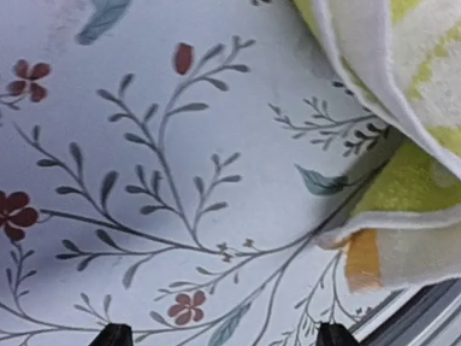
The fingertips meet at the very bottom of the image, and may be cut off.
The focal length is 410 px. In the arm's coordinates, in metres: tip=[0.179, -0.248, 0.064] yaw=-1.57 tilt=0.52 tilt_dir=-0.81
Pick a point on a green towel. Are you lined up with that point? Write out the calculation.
Green towel: at (385, 9)
Spot straight below the gripper: (165, 260)
Gap right in the picture ≈ 0.060 m
Gap up in the picture ≈ 0.088 m
Picture right, in the arm's axes = (cos(yaw), sin(yaw)) = (cos(-1.57), sin(-1.57)) = (0.001, -1.000)
Picture up, in the arm's axes = (-sin(yaw), cos(yaw)) = (1.000, 0.001)
Move = gap right × picture right + gap up × picture up = 0.060 × (0.001, -1.000) + 0.088 × (1.000, 0.001) = (0.088, -0.060) m
Target = tip + move = (0.179, -0.248) + (0.088, -0.060) = (0.267, -0.308) m
Distance to move = √(0.088² + (-0.060)²) = 0.107 m
Lined up (within 0.02 m)? 0.107 ≥ 0.02, so no
